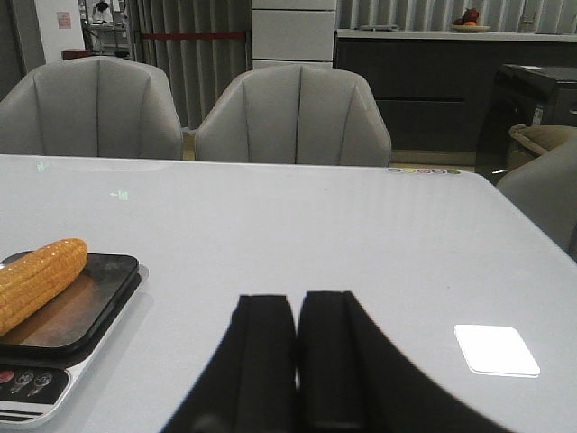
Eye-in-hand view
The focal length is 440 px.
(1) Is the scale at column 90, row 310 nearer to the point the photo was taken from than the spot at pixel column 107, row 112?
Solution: yes
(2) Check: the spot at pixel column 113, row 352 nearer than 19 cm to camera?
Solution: no
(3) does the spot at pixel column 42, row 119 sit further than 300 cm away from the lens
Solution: no
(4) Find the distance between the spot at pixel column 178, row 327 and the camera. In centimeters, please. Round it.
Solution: 41 cm
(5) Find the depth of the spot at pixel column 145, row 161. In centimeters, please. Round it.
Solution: 88 cm
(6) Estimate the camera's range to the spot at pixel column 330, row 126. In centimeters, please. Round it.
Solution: 112 cm
